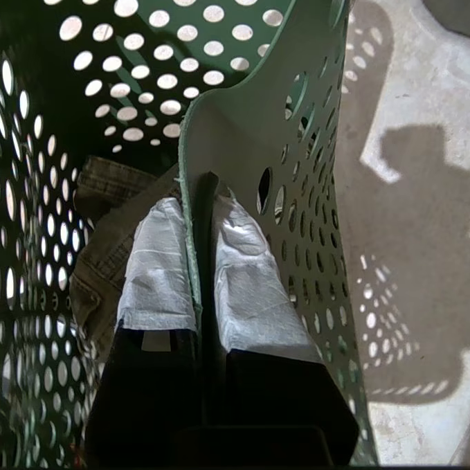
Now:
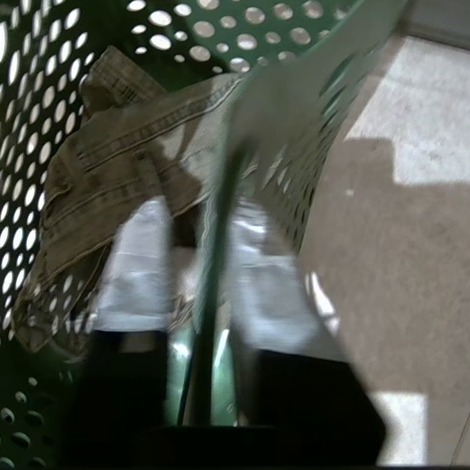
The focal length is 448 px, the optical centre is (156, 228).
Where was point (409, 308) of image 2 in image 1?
[463, 274]
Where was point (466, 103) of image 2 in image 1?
out of view
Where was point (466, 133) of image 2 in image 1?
out of view
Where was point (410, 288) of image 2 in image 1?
[466, 258]
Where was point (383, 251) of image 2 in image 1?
[447, 226]
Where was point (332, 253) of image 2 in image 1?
[402, 224]
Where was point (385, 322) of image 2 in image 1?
[441, 284]
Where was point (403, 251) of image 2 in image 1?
[464, 227]
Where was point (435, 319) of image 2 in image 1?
out of view
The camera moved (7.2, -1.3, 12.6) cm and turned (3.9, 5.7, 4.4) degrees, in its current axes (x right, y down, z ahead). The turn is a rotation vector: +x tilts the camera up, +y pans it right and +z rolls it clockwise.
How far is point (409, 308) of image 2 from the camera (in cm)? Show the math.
Match in image 1: (463, 274)
Lens distortion: small
Without the rotation = (463, 274) rotated by (-3.9, -5.7, -4.4) degrees = (407, 280)
Parallax in y = 280 - 308 = -28 px
Pixels from centre = 280 - 228 = 52 px
Depth = (focal length * move down - pixels from centre * move ahead) / parallax = (448 * (-1.3) - 52 * 12.6) / (-28) = (-582.4 - 655.2) / (-28) = -1237.6 / (-28) = 44.2 cm
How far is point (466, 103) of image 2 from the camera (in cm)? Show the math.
Match in image 1: out of view, so can't triangulate
Depth by eye ≈ 42.6 cm
